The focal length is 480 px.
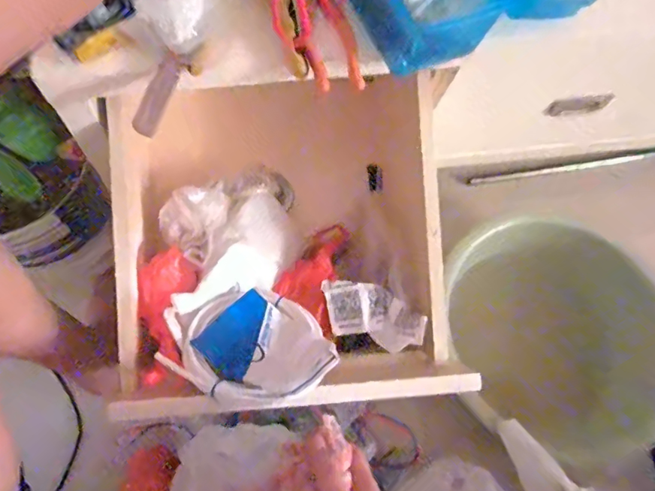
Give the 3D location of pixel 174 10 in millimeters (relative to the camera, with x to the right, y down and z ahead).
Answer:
(-135, -206, 404)

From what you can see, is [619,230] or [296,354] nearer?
[296,354]

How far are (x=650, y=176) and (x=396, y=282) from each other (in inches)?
25.10

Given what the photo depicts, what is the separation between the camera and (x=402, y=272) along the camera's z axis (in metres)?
0.567

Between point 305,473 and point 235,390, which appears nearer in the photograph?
point 305,473

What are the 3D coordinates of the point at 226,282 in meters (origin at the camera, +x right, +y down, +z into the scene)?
(-0.120, 0.044, 0.553)

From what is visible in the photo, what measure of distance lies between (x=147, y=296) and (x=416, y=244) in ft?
1.040

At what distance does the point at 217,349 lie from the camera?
19.50 inches

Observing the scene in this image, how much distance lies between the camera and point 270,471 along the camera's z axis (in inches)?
16.57

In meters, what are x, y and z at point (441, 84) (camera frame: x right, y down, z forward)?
(0.135, -0.194, 0.589)

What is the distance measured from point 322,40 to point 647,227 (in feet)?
2.433

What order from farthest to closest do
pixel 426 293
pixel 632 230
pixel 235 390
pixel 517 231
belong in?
1. pixel 632 230
2. pixel 517 231
3. pixel 426 293
4. pixel 235 390

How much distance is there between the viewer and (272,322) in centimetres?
53.0

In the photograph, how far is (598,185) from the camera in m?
0.973

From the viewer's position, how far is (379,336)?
550 mm

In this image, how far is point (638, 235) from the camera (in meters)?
0.911

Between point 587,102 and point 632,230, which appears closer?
point 587,102

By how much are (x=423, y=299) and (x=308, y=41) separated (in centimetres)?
29.8

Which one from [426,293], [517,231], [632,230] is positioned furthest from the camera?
[632,230]

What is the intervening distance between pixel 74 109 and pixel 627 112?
28.06 inches

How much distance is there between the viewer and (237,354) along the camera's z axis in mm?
492

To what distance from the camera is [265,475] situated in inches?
16.56

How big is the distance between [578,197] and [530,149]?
29.8cm
